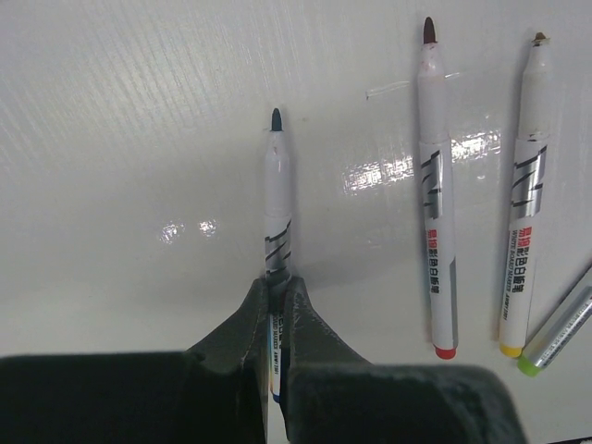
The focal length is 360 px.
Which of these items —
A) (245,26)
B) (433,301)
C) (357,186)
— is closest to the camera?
(245,26)

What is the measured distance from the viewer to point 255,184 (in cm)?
12.5

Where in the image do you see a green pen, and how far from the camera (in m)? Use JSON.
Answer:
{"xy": [560, 328], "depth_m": 0.153}

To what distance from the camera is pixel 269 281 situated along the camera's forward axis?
136mm

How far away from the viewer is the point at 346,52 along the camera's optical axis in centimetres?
10.6

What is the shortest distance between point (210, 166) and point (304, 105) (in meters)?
0.04

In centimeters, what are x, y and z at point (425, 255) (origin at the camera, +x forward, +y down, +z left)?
(14.1, 1.2, -4.9)

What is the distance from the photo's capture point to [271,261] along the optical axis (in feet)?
0.44

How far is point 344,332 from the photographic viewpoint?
15.9 centimetres

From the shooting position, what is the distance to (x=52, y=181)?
0.12 metres

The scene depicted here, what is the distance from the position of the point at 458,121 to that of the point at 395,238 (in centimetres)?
4.6

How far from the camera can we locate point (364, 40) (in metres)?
0.10

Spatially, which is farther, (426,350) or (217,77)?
(426,350)

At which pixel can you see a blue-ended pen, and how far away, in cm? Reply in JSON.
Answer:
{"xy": [277, 213], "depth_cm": 12.6}

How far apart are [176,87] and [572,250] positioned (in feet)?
0.52

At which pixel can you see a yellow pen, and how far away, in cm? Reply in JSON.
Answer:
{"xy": [524, 203], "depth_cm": 12.4}

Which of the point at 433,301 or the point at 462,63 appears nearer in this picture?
the point at 462,63

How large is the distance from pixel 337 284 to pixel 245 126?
0.07m

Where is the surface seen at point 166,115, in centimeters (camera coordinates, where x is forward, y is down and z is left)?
(11.4, -3.5, 4.3)

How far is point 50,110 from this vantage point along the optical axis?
0.11 m

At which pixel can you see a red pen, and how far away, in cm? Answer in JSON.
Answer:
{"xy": [437, 231], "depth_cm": 12.9}
